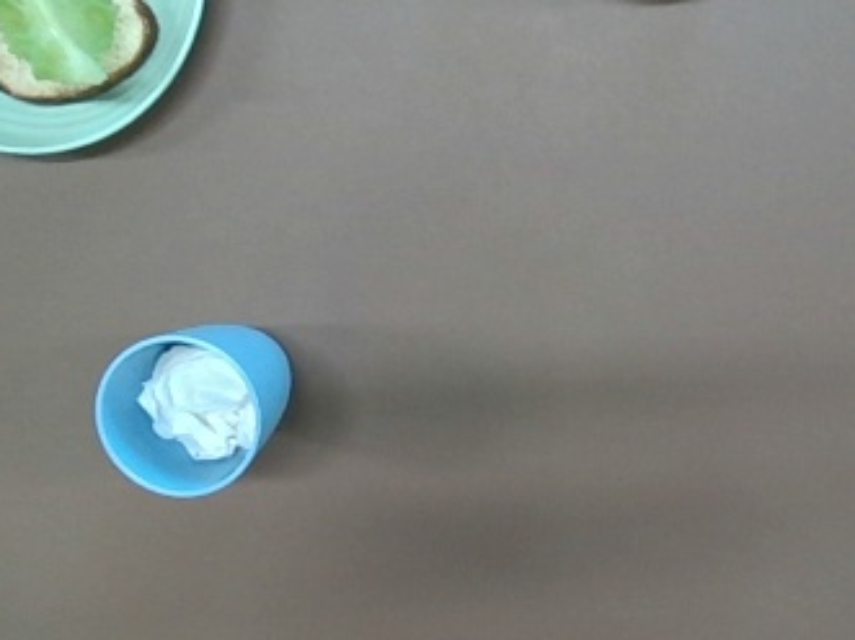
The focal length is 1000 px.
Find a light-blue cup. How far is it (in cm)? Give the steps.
Location: (156, 460)
Opposite edges: (96, 411), (282, 411)
Size in pixels = 282 - 96 = 186 px
Physical size ≈ 8.8 cm
Distance from the camera = focal length · physical size / size in pixels = 1000 · 8.8 / 186 = 47.3 cm
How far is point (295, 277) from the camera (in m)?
0.56
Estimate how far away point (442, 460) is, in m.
0.58
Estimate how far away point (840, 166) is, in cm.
54.0
